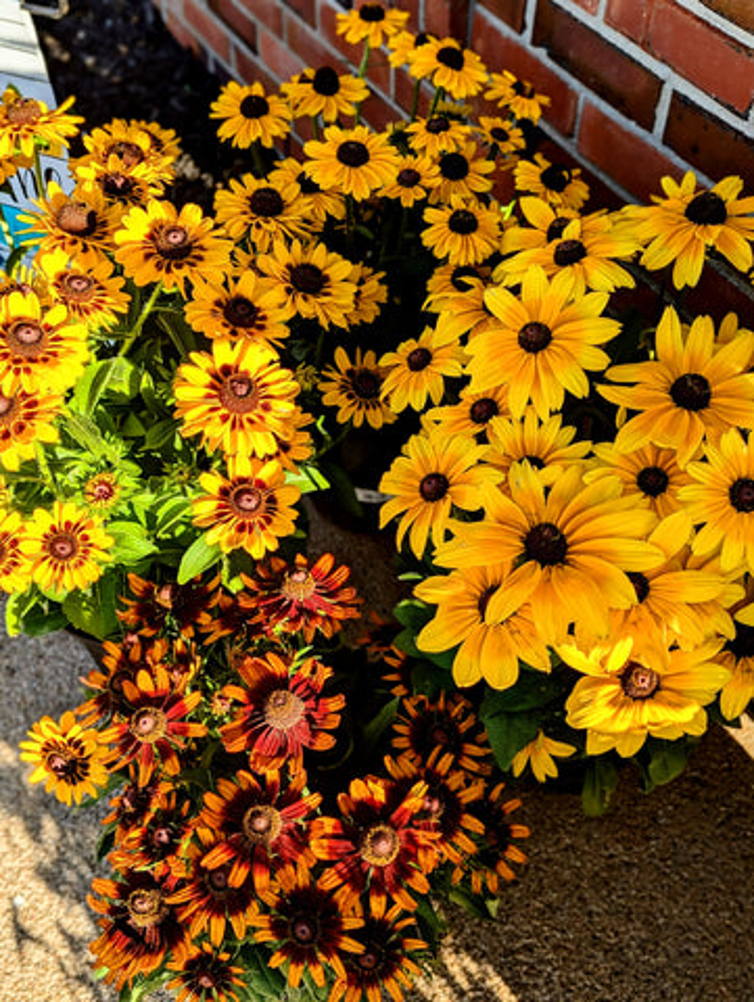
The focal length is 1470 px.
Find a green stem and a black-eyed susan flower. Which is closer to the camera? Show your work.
Green stem: at (140, 320), depth ≈ 94.1 cm
Black-eyed susan flower: at (558, 550), depth ≈ 77.4 cm
Comparison: 77.4 < 94.1
Closer to the camera: black-eyed susan flower
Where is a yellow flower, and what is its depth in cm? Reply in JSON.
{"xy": [170, 245], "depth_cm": 91.1}
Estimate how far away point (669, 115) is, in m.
0.985
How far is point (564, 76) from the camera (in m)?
1.069
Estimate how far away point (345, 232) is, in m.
1.148
